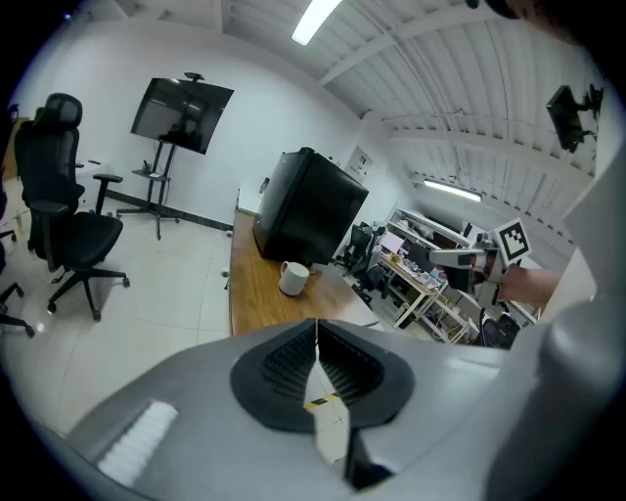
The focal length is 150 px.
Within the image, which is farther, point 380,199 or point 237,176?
point 380,199

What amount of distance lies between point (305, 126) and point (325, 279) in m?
2.17

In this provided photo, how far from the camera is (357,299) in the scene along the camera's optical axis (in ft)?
2.29

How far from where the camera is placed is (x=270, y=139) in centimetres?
168.8

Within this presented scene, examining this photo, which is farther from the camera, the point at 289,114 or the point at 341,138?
the point at 341,138

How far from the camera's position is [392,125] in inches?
79.95

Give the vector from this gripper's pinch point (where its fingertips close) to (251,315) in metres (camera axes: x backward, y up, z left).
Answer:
(-0.236, -0.119, 0.171)

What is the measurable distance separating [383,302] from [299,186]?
9.149 feet

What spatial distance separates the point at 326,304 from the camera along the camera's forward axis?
1.796 ft

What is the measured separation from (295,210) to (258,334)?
0.54m

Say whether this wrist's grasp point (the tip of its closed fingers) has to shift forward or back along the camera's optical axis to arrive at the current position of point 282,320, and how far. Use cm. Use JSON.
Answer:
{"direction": "forward", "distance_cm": 27.4}

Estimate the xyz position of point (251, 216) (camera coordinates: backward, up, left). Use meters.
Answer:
(-1.027, 0.238, 0.464)

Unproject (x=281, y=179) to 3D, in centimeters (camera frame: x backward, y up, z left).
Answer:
(-61.7, 31.1, 15.0)

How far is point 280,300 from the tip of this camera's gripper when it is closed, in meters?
0.38

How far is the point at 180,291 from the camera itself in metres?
0.93

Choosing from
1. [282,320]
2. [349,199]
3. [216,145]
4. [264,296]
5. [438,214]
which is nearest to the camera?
[282,320]

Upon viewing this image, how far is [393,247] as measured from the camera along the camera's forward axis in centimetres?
297.7

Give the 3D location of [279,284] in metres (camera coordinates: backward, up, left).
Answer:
(-0.503, -0.124, 0.125)

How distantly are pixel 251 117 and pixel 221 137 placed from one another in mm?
466

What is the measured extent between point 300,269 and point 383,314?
229.3 centimetres

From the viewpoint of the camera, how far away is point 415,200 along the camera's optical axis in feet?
12.09

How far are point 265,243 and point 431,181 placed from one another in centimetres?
323.8

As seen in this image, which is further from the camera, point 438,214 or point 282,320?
point 438,214

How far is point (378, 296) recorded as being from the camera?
274.1cm

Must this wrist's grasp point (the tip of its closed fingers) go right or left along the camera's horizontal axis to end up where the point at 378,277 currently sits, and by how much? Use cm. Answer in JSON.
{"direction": "right", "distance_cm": 75.6}

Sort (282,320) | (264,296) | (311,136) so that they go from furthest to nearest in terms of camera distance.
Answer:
(311,136), (264,296), (282,320)

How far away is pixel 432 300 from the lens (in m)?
2.32
